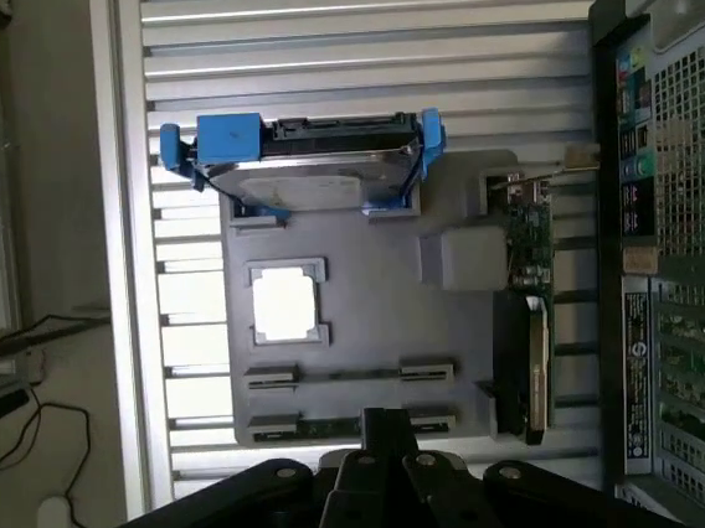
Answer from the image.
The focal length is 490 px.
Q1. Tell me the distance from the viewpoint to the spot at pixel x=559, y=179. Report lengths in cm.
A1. Looks like 36 cm.

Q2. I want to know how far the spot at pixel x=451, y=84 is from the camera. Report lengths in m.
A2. Its depth is about 0.36 m.

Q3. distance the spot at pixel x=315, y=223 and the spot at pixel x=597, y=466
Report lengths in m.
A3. Looks like 0.28 m.

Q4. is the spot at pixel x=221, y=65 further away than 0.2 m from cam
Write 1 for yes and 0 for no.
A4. 1

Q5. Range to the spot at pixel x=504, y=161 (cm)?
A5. It's 36 cm away.

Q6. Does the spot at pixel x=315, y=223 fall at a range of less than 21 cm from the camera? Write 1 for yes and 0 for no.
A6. 0

